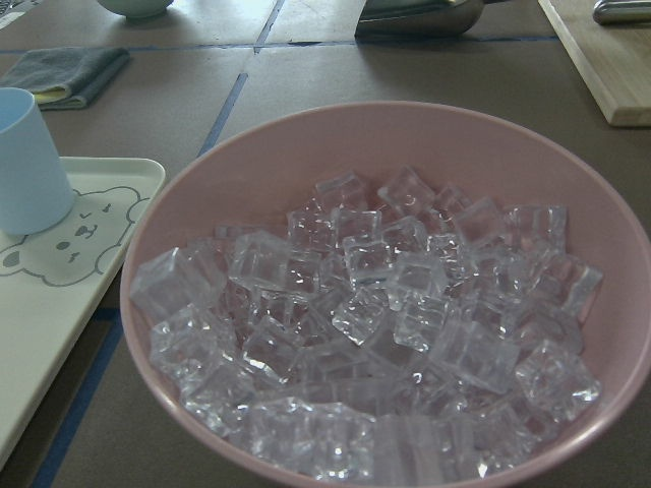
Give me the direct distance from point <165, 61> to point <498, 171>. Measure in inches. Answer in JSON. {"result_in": 18.0}
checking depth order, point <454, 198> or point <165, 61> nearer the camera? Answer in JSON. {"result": "point <454, 198>"}
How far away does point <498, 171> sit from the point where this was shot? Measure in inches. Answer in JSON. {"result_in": 9.6}
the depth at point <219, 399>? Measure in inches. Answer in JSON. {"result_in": 6.7}
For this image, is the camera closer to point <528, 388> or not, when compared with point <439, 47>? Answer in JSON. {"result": true}
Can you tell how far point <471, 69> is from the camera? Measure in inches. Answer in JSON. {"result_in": 19.0}
